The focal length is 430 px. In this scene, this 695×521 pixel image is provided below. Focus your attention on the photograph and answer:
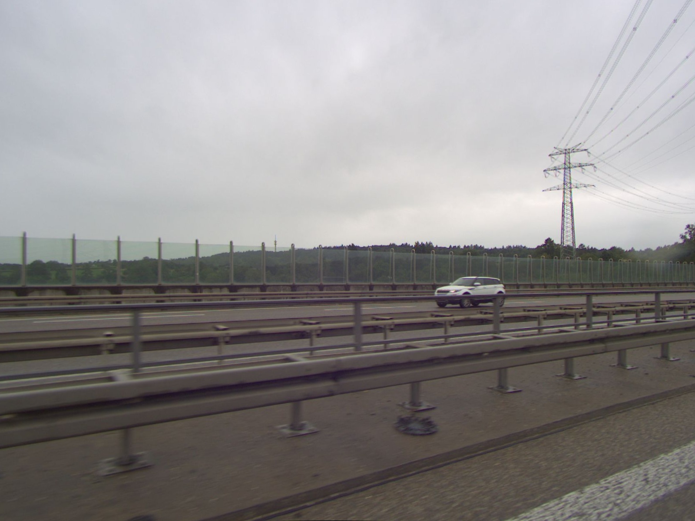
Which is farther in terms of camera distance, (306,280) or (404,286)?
(404,286)

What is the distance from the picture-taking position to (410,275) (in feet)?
106

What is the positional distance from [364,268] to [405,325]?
22875mm

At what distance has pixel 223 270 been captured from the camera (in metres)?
24.9

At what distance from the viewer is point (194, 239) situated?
2397 centimetres

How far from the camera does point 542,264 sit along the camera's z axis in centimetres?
4124

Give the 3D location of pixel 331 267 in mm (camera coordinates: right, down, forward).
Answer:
(-1116, 458, 28700)

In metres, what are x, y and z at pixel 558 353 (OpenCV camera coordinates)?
(2.47, 1.05, 5.09)

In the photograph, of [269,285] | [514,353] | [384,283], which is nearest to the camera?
[514,353]

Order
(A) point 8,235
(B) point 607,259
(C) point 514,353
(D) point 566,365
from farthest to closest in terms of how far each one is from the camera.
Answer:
(B) point 607,259
(A) point 8,235
(D) point 566,365
(C) point 514,353

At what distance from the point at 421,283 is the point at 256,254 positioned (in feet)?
43.6

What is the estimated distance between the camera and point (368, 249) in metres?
30.3

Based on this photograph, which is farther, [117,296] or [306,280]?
[306,280]

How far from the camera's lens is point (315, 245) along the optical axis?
2813 centimetres

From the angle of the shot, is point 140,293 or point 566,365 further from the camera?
point 140,293

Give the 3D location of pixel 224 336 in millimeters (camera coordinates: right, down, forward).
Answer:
(-1571, 928, 5385)

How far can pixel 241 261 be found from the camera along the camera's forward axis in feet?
83.4

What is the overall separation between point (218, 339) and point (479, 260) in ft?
111

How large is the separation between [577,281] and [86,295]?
43.4 meters

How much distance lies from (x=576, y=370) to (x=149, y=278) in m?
21.7

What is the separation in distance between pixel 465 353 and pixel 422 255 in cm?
2934

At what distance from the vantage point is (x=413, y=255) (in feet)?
108

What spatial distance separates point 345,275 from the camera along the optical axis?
29.2 m
